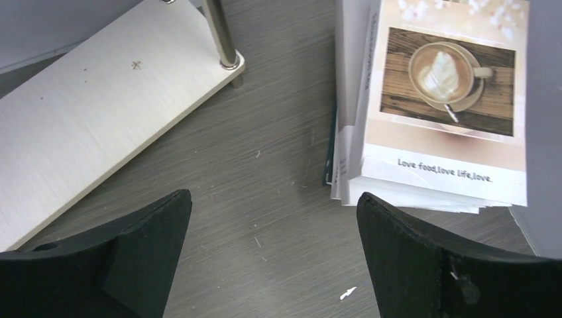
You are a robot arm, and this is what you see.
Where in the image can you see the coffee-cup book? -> (444,106)
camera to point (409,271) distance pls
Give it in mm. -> About 91mm from the camera.
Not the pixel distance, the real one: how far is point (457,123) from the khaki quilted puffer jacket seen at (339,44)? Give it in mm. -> There isn't a khaki quilted puffer jacket in this view.
